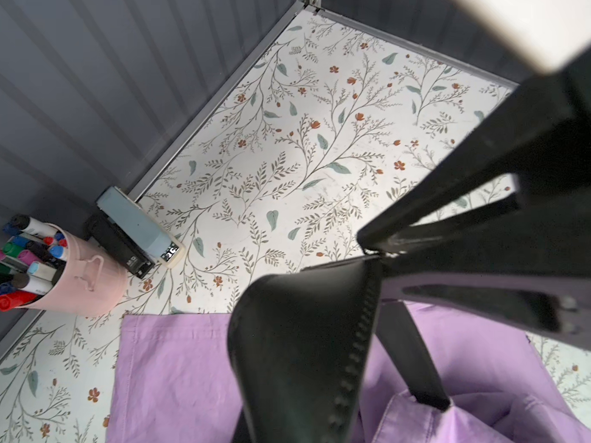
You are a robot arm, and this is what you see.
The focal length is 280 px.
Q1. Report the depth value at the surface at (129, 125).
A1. 42.4 centimetres

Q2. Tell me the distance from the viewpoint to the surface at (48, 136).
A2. 33.4 centimetres

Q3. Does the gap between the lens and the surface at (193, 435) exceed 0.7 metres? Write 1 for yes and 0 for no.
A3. 0

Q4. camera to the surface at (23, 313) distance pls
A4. 40.6 centimetres

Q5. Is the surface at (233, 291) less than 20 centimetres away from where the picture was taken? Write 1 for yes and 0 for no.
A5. 0

